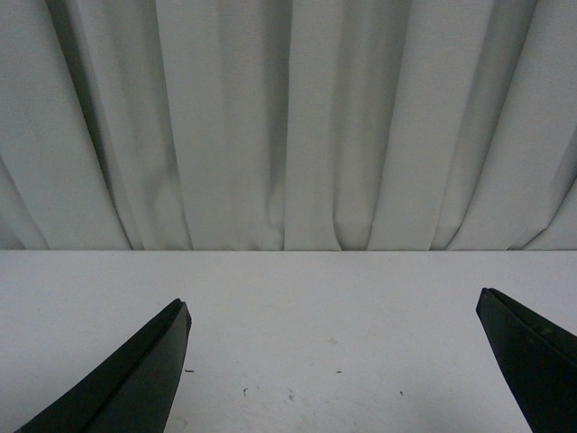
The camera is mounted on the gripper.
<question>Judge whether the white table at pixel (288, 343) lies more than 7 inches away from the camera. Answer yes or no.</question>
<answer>Yes</answer>
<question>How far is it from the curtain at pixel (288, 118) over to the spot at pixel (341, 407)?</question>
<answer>310 millimetres</answer>
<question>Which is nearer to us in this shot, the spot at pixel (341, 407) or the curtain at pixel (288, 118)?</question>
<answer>The spot at pixel (341, 407)</answer>
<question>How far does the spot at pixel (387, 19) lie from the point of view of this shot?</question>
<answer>381 millimetres</answer>
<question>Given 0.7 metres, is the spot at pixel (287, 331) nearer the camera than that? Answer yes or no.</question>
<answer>Yes</answer>
